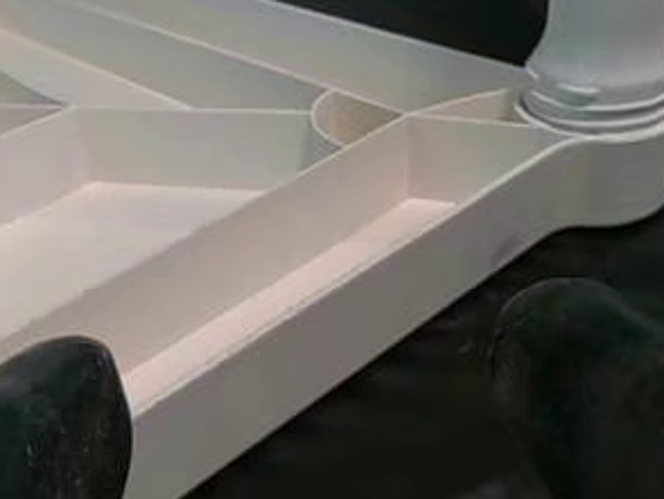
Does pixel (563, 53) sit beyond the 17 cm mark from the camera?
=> yes
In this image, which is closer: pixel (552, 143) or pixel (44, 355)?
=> Pixel (44, 355) is closer.
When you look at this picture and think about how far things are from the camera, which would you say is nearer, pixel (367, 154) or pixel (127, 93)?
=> Pixel (367, 154) is closest.
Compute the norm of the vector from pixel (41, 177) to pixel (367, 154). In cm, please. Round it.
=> ~11 cm
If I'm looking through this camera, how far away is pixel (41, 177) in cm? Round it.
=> Looks like 30 cm.
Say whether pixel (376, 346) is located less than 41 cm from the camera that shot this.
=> yes
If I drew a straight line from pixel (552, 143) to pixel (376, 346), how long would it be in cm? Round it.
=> Looks like 9 cm.
